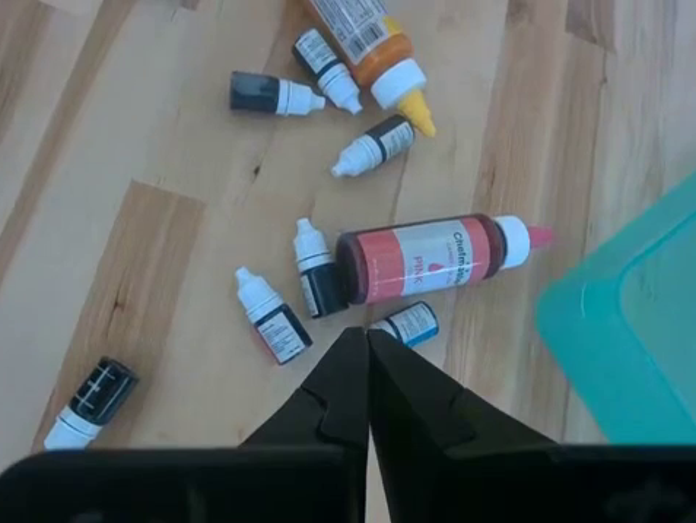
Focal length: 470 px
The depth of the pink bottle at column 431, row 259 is 23 centimeters.
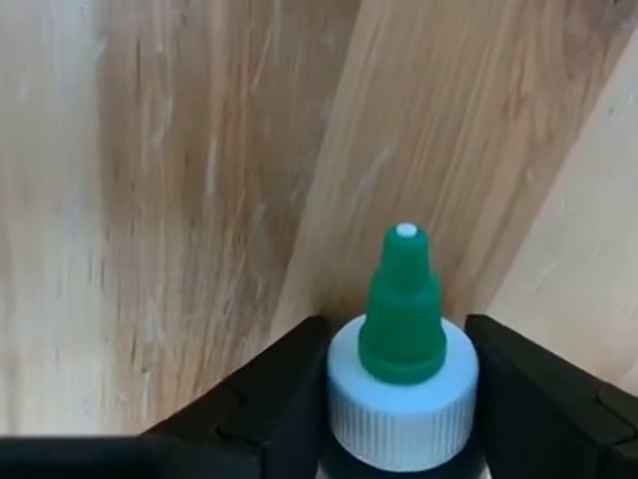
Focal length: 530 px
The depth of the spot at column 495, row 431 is 8 centimeters.
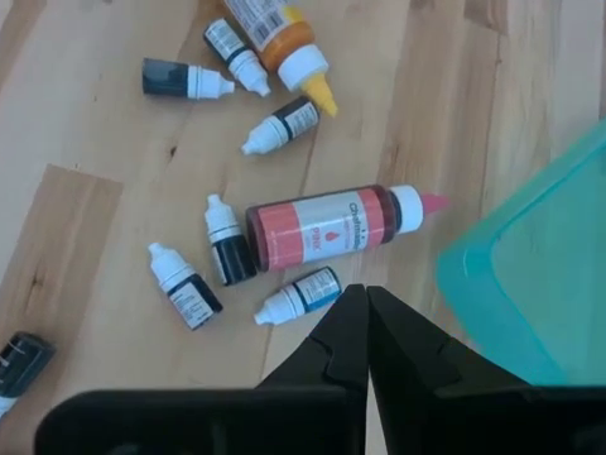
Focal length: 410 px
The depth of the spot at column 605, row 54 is 33 centimeters.
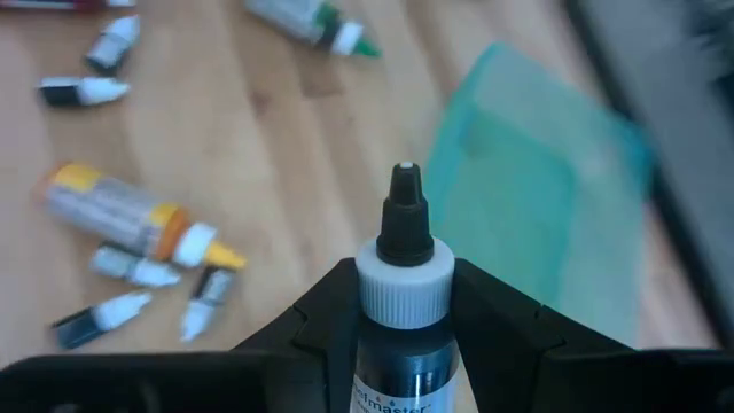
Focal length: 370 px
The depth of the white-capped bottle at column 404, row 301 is 9 centimeters.
